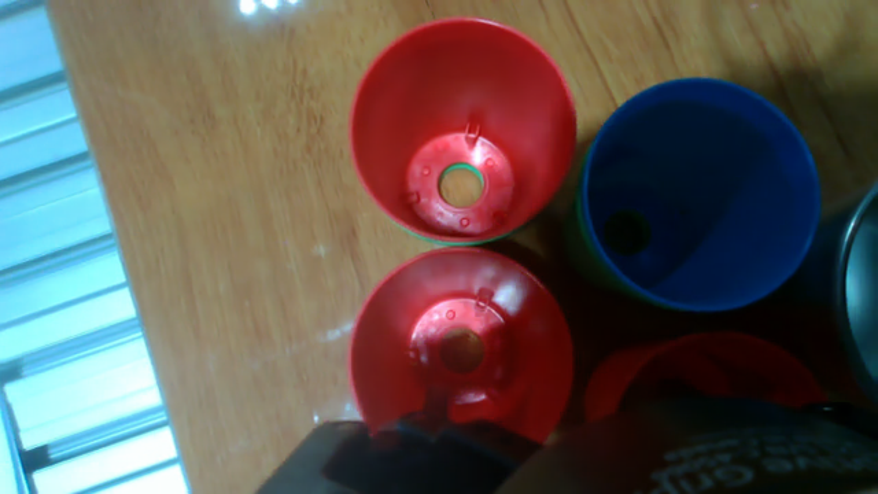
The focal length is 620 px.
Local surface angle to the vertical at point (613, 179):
17°
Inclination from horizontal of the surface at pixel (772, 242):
87°
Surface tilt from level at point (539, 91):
84°
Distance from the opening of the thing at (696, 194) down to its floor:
10.1 cm
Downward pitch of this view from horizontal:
84°
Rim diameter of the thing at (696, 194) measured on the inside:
7.2 cm
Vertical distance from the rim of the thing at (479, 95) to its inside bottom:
9.4 cm
